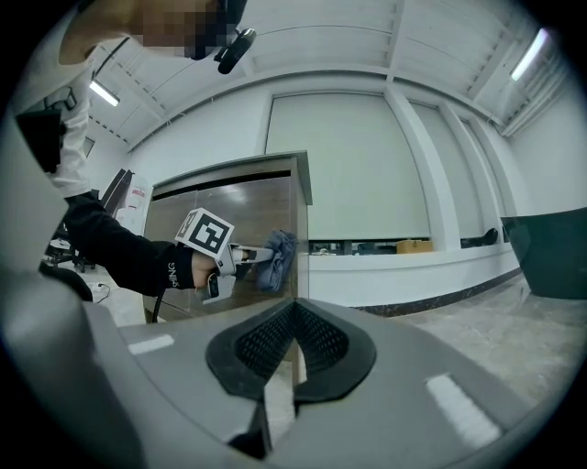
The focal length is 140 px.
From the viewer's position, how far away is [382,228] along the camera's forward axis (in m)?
1.007

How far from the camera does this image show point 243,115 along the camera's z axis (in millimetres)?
1239

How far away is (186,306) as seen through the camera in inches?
14.56

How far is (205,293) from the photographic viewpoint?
213 mm

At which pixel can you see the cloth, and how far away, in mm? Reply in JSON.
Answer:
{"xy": [278, 256], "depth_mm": 317}

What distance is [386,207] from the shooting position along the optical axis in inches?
40.38

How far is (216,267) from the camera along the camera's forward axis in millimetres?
211

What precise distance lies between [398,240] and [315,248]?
2.278 ft

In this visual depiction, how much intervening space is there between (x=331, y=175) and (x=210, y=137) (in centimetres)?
141.5

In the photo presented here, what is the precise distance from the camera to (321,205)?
1115 millimetres

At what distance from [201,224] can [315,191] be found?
3.432 ft

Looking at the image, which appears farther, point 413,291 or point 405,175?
point 405,175

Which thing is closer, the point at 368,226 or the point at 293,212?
the point at 293,212

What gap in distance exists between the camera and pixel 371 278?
2.629ft

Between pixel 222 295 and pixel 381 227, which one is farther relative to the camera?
pixel 381 227

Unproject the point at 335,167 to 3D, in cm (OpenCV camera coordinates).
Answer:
(33.9, -56.5, 115.1)

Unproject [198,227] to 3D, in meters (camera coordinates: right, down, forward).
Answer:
(-0.154, -0.004, 0.188)

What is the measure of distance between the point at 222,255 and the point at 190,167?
1611 mm
